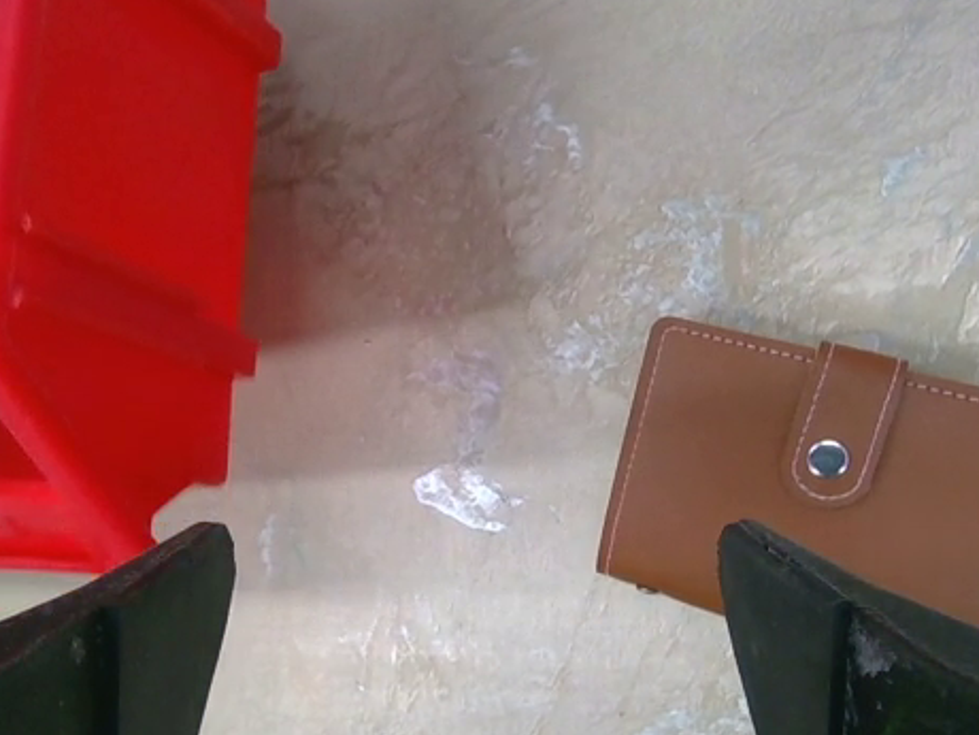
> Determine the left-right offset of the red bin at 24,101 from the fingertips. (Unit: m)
left by 0.084
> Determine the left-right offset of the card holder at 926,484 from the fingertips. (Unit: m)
right by 0.111
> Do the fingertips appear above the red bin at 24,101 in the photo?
no
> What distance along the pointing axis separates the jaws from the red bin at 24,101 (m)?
0.065
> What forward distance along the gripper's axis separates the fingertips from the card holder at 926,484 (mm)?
39
